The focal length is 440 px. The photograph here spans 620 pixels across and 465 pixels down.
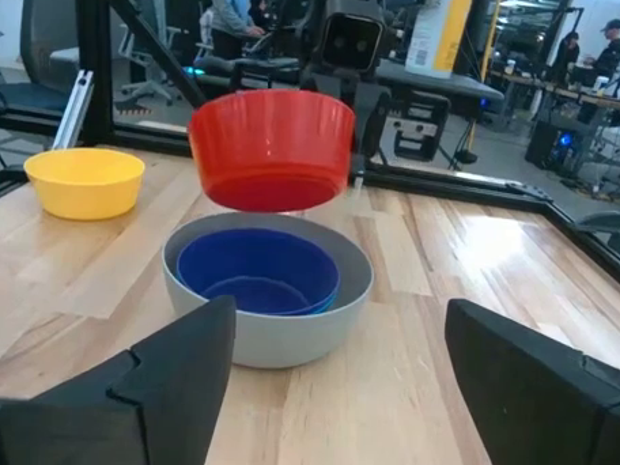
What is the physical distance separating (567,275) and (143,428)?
57.4 cm

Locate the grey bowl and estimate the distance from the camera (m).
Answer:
(271, 329), 0.277 m

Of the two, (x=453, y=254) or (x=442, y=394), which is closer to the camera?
(x=442, y=394)

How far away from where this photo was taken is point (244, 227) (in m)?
0.378

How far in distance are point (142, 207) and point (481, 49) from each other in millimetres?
1081

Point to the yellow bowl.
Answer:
(84, 181)

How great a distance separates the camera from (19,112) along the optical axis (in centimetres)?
71.5

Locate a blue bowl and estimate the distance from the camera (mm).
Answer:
(257, 273), 382 mm

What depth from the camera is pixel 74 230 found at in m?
0.441

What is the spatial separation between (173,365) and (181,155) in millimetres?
671

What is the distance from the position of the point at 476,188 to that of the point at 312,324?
1.801ft

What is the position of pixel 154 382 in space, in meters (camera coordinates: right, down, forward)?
(-0.023, 0.022, 0.063)

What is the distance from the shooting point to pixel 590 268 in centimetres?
55.4

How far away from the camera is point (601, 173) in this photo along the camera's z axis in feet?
12.992

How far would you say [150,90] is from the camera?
14.258 feet

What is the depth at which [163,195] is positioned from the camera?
1.813ft

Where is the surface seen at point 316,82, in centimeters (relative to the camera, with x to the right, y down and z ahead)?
(0.5, -11.4, 33.5)

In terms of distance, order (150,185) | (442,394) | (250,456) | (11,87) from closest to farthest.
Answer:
1. (250,456)
2. (442,394)
3. (150,185)
4. (11,87)

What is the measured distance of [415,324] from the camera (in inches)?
15.26

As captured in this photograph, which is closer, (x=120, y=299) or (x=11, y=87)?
(x=120, y=299)
